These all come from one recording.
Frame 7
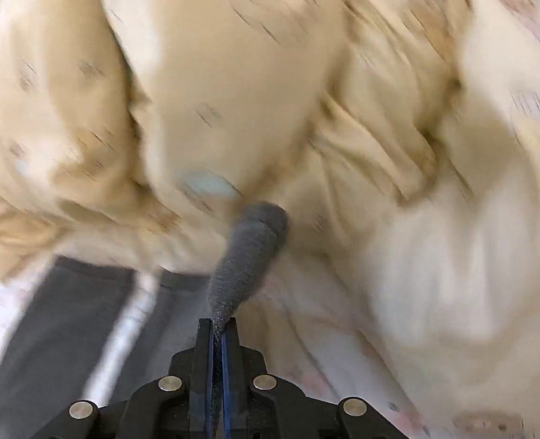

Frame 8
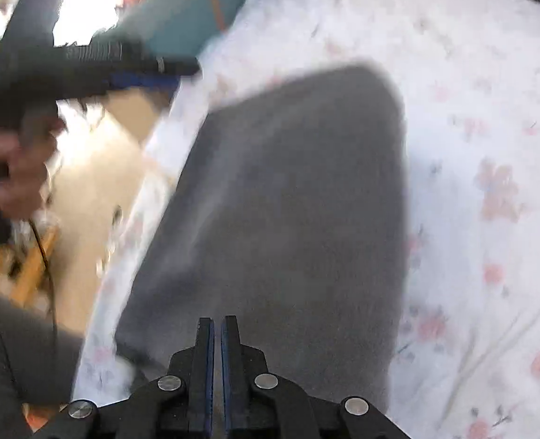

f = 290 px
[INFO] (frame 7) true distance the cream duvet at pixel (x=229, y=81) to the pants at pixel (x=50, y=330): 387 millimeters.
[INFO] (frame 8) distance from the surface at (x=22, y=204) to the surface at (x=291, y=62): 428 millimeters.
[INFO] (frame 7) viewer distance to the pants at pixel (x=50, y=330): 290 millimeters.
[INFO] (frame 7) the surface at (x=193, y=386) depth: 69 millimeters.
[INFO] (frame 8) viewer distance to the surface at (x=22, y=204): 144 millimeters.
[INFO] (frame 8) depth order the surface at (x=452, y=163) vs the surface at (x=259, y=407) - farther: The surface at (x=452, y=163).
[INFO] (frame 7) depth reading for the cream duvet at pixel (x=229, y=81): 132 millimeters.
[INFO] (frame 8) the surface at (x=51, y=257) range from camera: 1289 millimeters.
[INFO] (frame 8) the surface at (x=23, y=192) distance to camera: 139 millimeters.
